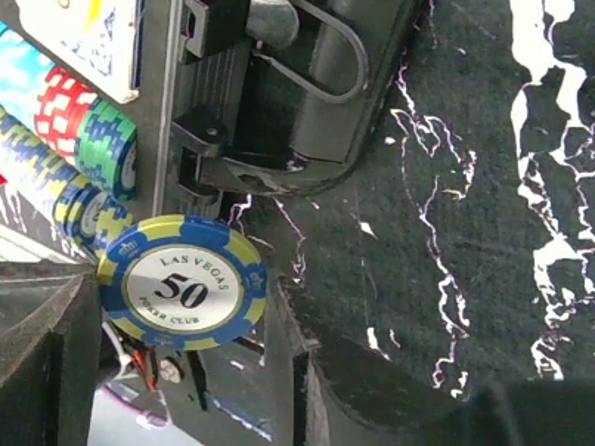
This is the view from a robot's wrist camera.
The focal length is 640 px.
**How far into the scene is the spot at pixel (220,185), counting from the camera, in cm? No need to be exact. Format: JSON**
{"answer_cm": 25}

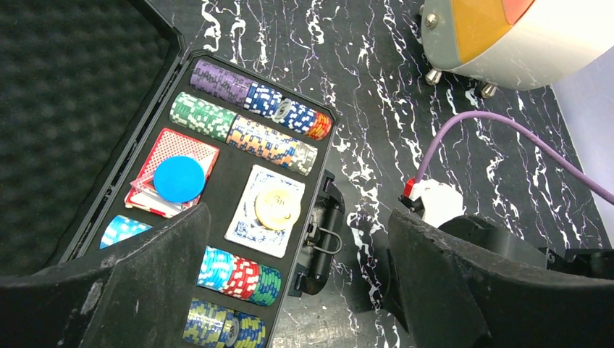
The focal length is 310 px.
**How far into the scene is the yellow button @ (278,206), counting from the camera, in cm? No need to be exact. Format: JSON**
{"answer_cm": 34}

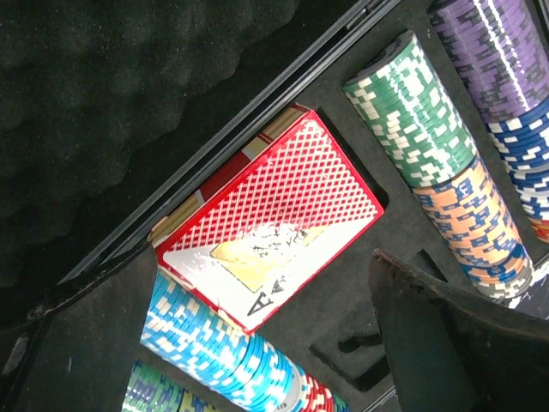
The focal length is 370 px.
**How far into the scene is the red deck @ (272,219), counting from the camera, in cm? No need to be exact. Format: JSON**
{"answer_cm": 16}

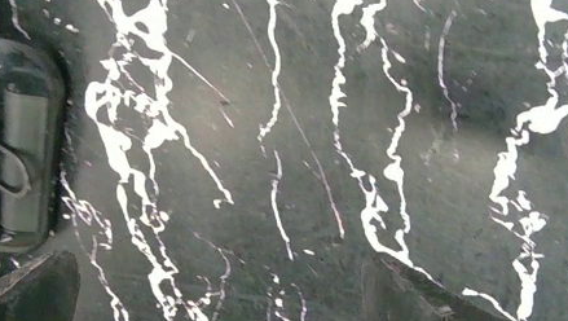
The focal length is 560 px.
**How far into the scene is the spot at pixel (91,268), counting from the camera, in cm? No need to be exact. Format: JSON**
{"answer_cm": 32}

